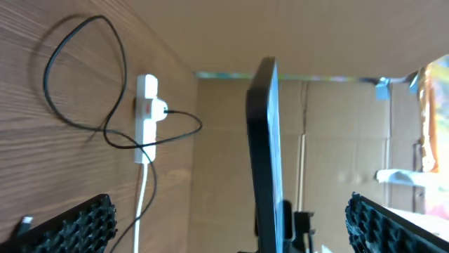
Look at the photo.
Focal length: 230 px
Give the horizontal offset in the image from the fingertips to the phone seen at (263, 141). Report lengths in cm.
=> right: 1.4
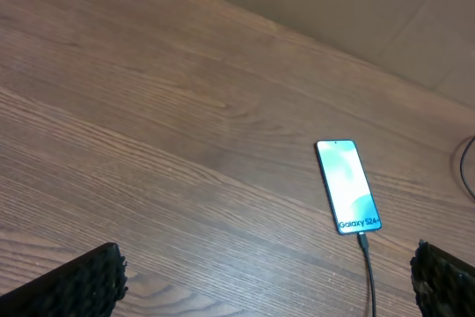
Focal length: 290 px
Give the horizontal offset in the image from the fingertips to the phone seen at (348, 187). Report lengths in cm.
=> right: 14.0
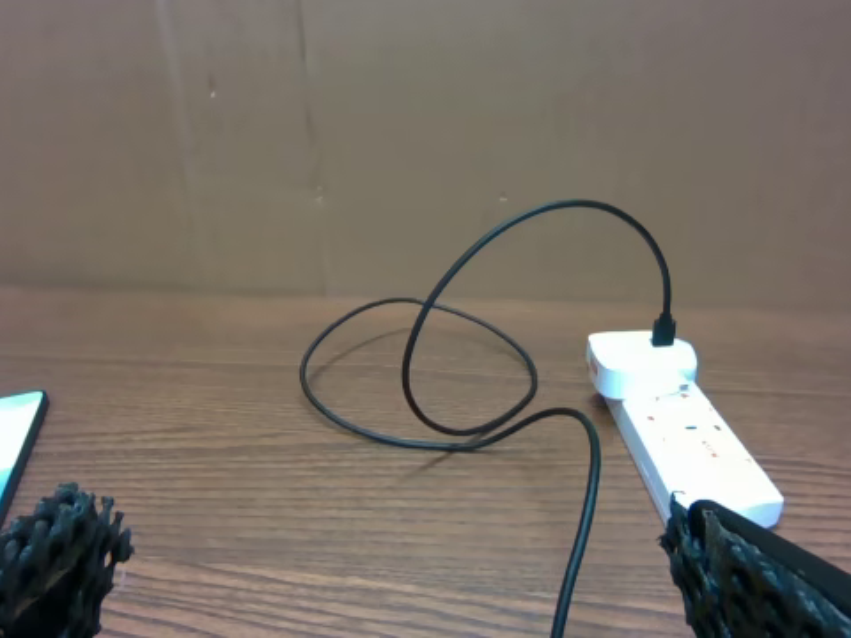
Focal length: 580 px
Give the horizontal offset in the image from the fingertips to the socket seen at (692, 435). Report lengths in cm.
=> right: 18.4
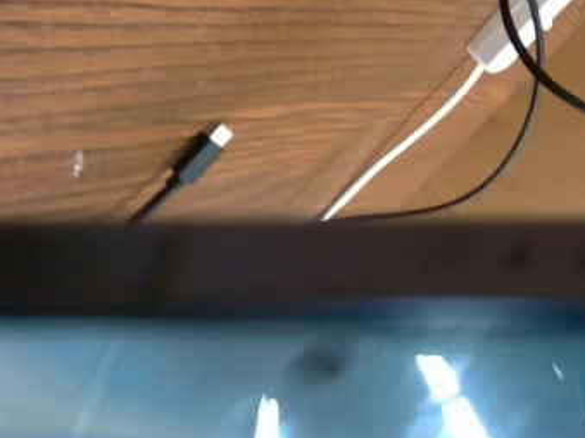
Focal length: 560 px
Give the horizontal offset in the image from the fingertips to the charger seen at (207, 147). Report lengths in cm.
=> left: 6.1
